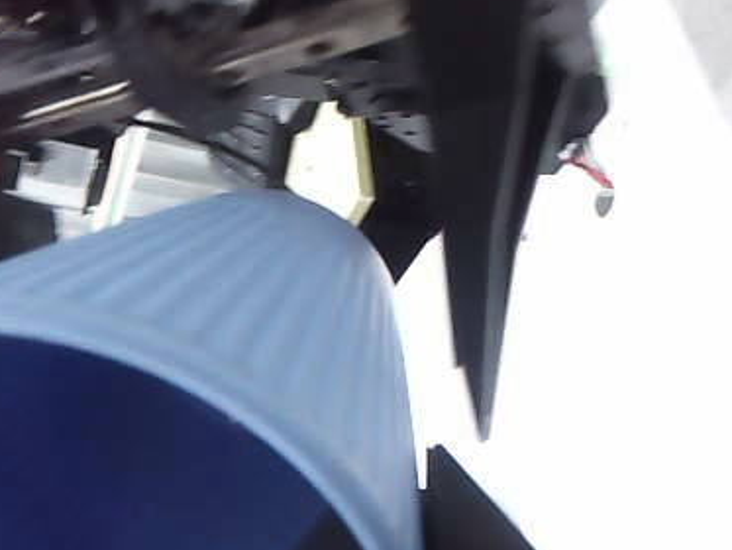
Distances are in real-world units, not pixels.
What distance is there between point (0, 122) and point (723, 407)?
~275 millimetres

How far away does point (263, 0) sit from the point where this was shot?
~174 millimetres

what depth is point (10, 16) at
~170 millimetres

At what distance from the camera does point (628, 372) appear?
~397 millimetres

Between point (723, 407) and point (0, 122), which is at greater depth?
point (723, 407)

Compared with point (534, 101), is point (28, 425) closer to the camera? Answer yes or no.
yes

